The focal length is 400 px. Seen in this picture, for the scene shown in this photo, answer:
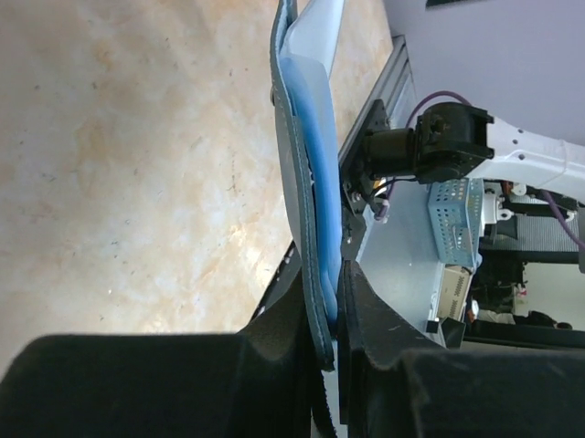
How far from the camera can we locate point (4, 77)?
0.179 meters

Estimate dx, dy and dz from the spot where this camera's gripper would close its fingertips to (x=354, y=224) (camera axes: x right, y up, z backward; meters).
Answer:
(0.062, 0.012, -0.338)

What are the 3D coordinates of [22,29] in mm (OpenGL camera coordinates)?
(-118, 84, -185)

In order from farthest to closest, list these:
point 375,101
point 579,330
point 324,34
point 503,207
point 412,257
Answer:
point 579,330, point 503,207, point 412,257, point 375,101, point 324,34

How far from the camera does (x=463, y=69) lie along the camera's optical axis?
2.286ft

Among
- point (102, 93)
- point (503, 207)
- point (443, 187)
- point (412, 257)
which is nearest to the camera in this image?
point (102, 93)

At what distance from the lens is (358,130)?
0.516 meters

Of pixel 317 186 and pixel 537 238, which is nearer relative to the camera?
pixel 317 186

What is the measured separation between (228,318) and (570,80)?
2.282ft

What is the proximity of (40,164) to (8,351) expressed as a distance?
0.602 feet

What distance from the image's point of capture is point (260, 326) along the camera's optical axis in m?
0.088

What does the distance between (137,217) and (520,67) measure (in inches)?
27.31

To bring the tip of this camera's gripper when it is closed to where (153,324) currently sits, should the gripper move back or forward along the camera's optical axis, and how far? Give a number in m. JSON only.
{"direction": "forward", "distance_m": 0.095}

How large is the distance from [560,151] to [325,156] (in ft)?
1.492

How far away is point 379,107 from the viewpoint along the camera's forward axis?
565 millimetres

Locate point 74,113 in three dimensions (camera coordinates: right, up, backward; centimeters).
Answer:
(-10.6, 5.2, -20.4)

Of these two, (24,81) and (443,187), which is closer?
(24,81)

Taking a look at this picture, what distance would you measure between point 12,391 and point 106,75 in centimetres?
21.9

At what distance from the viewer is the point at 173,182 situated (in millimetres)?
256

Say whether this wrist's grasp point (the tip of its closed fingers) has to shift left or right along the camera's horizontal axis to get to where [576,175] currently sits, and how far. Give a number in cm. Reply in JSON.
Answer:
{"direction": "right", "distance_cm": 31.4}

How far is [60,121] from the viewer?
0.653 ft

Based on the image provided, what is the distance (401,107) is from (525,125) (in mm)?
258

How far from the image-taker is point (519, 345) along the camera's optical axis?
146.33 inches

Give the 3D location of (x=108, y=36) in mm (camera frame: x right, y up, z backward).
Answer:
(-97, 98, -219)

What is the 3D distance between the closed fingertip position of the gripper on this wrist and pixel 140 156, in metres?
0.145

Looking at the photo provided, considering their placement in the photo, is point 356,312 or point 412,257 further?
point 412,257

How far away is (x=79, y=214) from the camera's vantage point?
206 mm
